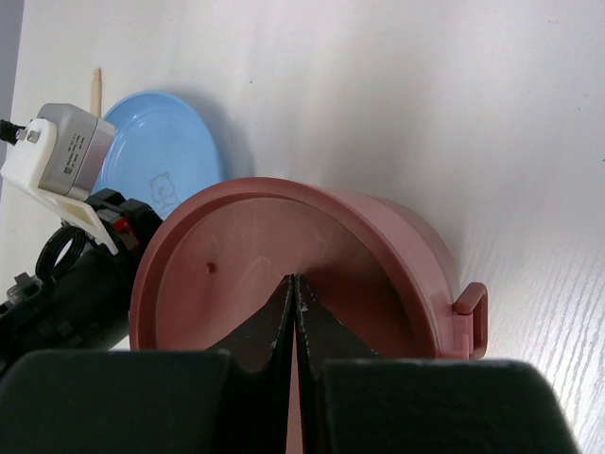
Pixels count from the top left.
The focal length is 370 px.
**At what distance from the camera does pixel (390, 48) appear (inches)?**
11.1

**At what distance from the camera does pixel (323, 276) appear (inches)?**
5.7

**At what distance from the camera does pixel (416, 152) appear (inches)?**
10.9

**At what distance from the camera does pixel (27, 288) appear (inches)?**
8.0

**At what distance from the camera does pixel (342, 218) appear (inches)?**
5.1

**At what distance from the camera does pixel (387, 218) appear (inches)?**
6.0

